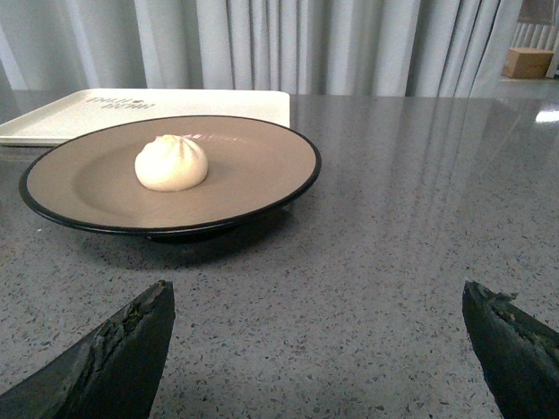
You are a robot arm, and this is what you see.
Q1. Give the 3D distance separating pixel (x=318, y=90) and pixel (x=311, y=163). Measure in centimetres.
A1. around 48.6 cm

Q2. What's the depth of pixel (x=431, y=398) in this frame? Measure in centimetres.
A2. around 16.2 cm

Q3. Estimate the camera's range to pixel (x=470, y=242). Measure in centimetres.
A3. around 27.3 cm

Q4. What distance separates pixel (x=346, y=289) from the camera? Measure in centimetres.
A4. around 22.4 cm

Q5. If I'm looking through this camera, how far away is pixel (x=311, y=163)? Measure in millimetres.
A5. around 278 mm

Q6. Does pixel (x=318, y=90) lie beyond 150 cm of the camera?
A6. no

